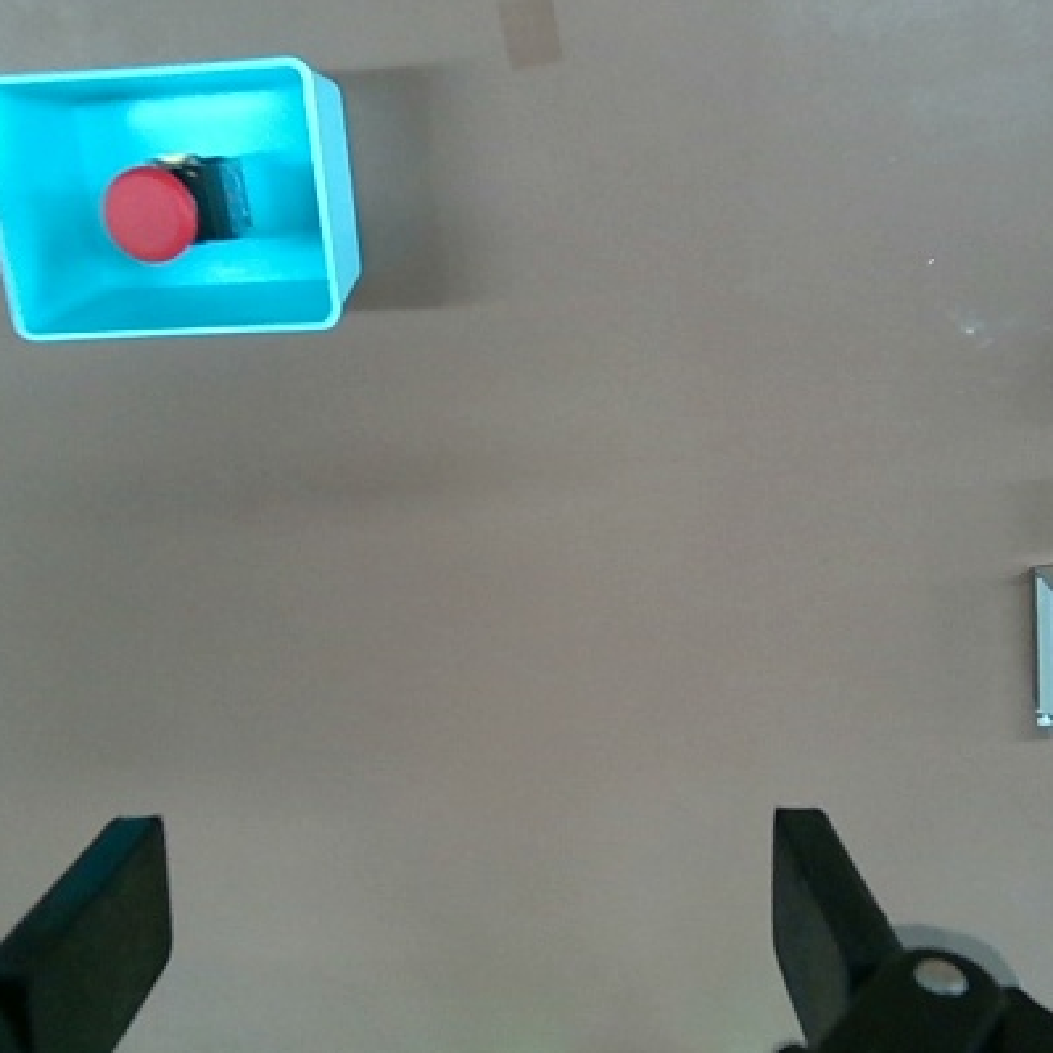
Input: If this photo were rotated 360 degrees, which side would the cyan box near column 54, row 135 be on, left or right?
Output: left
Input: Would turning the camera right swing it toward or away from the red button near column 149, row 201?
Output: away from
Input: If the cyan box near column 54, row 135 is the target, which direction of camera turn would worsen the aim, right or left?
Output: right
